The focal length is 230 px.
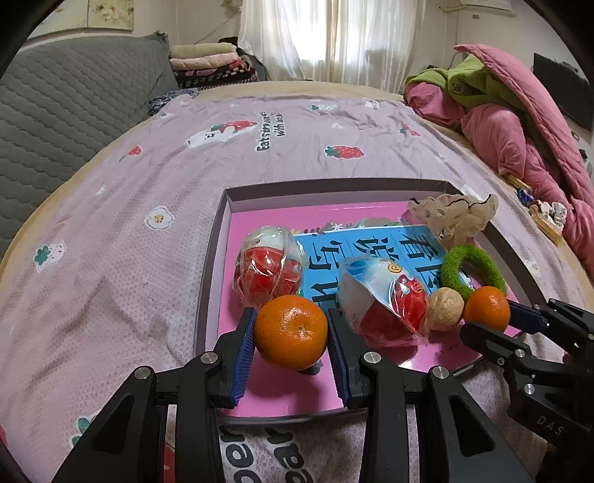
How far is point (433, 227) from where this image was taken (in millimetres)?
200

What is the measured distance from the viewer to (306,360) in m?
0.096

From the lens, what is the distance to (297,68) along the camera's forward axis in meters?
1.895

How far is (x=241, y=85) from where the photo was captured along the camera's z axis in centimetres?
114.9

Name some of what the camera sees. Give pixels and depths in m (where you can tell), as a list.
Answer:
- wide bed (260, 156): 0.355 m
- grey quilted headboard (74, 97)
- shallow box (334, 188): 0.260 m
- mandarin (290, 328): 0.098 m

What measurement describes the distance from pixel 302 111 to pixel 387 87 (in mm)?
2599

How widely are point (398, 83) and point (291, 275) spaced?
10.510 feet

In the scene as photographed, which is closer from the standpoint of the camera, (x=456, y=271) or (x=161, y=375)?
(x=161, y=375)

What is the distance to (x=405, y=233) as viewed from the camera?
228 mm

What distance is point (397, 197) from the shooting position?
27.0cm

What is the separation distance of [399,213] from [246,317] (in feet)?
0.739

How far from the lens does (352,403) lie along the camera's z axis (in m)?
0.064

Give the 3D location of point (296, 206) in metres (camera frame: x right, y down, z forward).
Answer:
(0.003, -0.056, 0.261)

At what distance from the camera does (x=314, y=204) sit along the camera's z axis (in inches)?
10.34

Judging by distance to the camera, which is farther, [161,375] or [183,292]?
[183,292]

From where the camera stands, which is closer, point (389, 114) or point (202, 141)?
point (202, 141)

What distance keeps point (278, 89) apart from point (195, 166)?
0.932 meters

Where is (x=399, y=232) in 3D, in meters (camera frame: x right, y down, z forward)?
(0.114, -0.024, 0.228)
